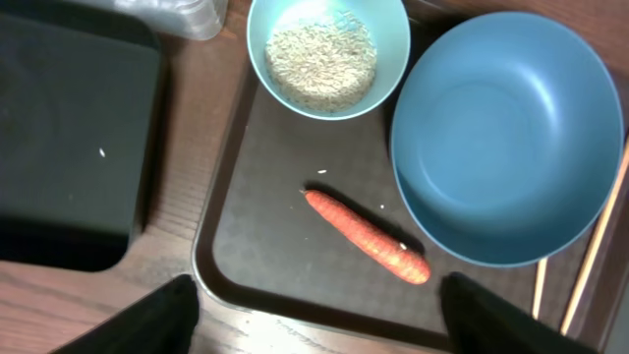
What three-part shift, in the hand's frame, reaches the rice at x=319, y=52? Tell me briefly.
Approximately 0.1 in right, 1.9 in up and 8.2 in forward.
In the gripper frame, how far must I translate up or down so I'm aligned with the small pale-blue bowl at x=385, y=21? Tell me briefly.
Approximately 2.9 in up.
Determine whether the carrot at x=405, y=264 is within 11 in of the end-effector fingertips.
Yes.
Tell me the sideways distance I'd have to cover to line up with the small pale-blue bowl at x=385, y=21. Tell me briefly.
It's 2.1 in right.
Given the gripper's current pointing direction, how far ahead of the fingertips is the small pale-blue bowl at x=385, y=21? Tell me briefly.
Approximately 8.1 in.
how far ahead along the gripper direction is the brown serving tray at x=278, y=265
Tell me briefly.
Approximately 5.9 in.
is the blue dish at x=507, y=129 left of the jaws
No.
Is the brown serving tray at x=278, y=265 on the left or right of the gripper as seen in the photo? Tell me briefly.
That's left.
